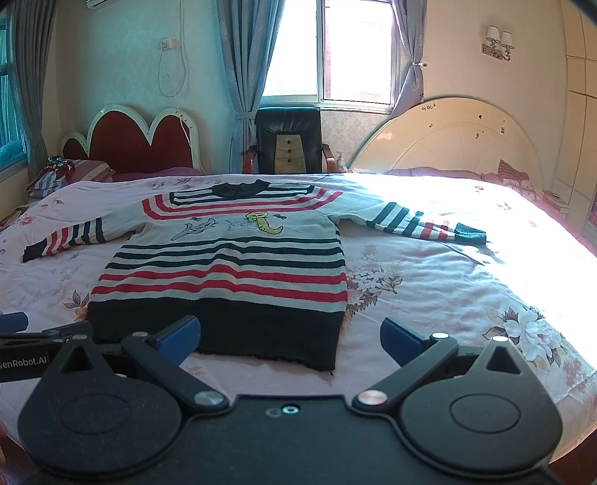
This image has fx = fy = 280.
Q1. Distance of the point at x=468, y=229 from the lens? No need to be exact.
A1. about 56 centimetres

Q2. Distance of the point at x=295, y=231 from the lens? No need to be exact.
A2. about 56 centimetres

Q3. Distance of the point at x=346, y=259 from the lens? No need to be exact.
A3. about 49 centimetres

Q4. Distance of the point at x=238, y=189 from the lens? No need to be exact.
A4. about 74 centimetres

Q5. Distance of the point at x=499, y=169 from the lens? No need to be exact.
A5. about 189 centimetres

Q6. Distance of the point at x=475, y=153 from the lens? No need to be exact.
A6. about 185 centimetres

